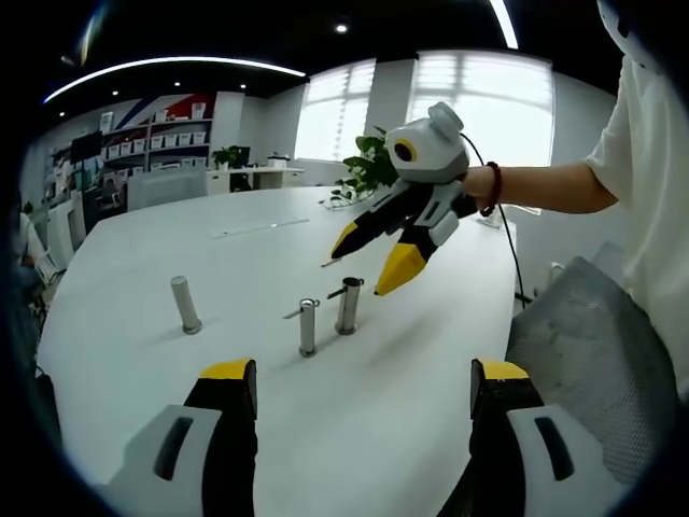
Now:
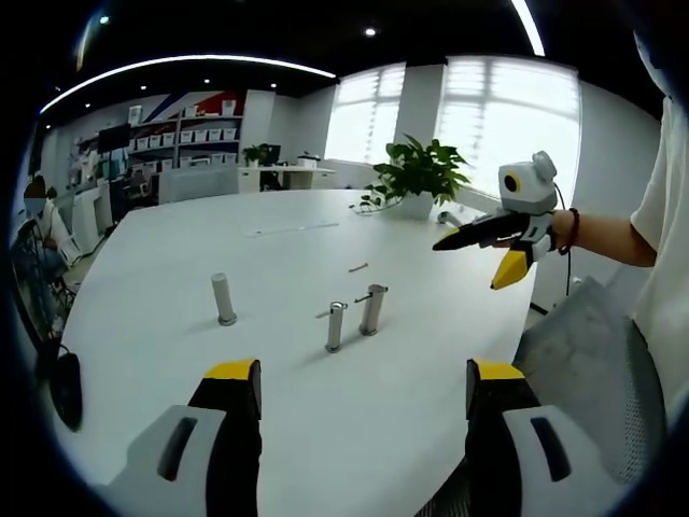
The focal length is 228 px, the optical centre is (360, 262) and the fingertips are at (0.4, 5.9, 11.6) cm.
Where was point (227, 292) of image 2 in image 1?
[189, 297]
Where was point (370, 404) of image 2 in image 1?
[355, 412]
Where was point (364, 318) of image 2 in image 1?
[340, 315]
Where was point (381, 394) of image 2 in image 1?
[366, 400]
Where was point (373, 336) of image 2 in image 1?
[350, 336]
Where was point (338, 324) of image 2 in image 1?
[311, 324]
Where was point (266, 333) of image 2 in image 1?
[235, 338]
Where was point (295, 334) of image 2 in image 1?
[265, 338]
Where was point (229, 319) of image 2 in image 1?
[194, 326]
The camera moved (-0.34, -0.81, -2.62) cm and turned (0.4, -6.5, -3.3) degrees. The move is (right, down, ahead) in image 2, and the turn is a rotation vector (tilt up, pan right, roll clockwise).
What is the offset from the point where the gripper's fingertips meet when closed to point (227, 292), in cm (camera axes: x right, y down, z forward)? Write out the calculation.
Match in image 1: (189, 297)
Lens distortion: too large to triangulate
Depth ≈ 23.6 cm
Right of the camera ≈ -15.9 cm
Down from the camera ≈ 3.6 cm
From the fingertips = (right, down, depth) - fingertips = (-15.9, 3.6, 23.6) - (0.4, 5.9, 11.6) = (-16.3, -2.3, 12.0) cm
Between the fingers? no
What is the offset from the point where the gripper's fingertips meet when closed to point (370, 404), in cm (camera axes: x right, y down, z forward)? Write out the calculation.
Match in image 1: (355, 412)
Lens distortion: noticeable, but triangulation still works here
Corrected for the turn = (355, 412) rotated by (-0.4, 6.5, 3.3) degrees = (372, 415)
Shift in y = 415 - 404 = 11 px
Pixels from centre = 415 - 262 = 153 px
Depth = (focal length × move down - pixels from centre × move ahead) / shift = (228 × (-0.81) - 153 × (-2.62)) / 11 = (-184.68 - (-400.86)) / 11 = 216.18 / 11 = 19.7 cm
Right of the camera ≈ 1.0 cm
Down from the camera ≈ 14.3 cm
From the fingertips = (right, down, depth) - fingertips = (1.0, 14.3, 19.7) - (0.4, 5.9, 11.6) = (0.6, 8.4, 8.1) cm
Between the fingers? no
